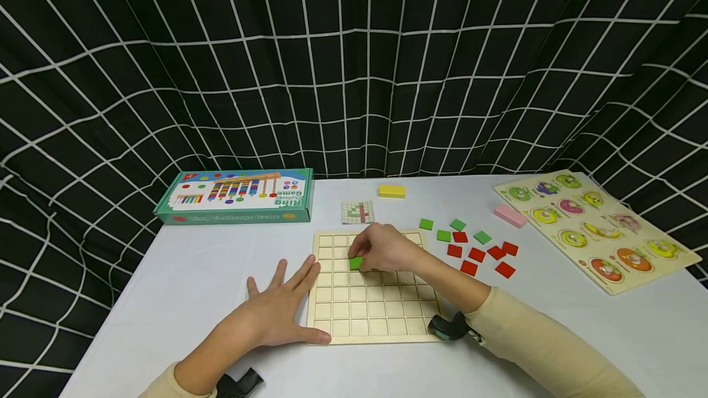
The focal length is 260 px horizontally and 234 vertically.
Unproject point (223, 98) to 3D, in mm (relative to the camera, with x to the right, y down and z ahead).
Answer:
(-230, -206, 484)

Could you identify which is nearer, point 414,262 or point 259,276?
point 414,262

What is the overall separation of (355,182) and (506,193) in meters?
0.35

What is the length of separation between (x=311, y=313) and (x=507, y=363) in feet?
0.96

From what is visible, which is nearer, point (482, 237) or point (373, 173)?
point (482, 237)

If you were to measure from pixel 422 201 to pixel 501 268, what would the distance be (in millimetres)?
208

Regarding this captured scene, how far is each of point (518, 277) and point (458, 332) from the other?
0.616 ft

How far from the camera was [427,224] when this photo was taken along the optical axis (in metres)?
0.55

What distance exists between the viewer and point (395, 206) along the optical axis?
0.59m

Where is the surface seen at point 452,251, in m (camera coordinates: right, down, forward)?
(0.200, 0.112, 0.503)

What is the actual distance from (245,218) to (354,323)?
313mm

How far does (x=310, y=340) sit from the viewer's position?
0.38 metres

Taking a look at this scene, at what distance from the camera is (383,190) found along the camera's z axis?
2.011ft

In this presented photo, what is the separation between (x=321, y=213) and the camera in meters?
0.58

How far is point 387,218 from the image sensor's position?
560 millimetres

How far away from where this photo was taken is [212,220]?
54.7 centimetres

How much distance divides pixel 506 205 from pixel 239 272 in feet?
1.87

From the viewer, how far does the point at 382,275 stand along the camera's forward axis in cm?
46.8

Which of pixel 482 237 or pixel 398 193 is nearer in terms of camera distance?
pixel 482 237

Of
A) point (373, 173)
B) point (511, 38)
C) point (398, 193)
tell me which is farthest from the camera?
point (373, 173)

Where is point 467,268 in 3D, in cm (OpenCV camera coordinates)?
(21.8, 14.0, 47.7)

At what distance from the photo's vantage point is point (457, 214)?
0.56 m

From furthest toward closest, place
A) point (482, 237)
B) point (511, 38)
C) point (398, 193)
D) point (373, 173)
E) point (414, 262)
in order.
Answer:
point (373, 173) → point (398, 193) → point (482, 237) → point (511, 38) → point (414, 262)
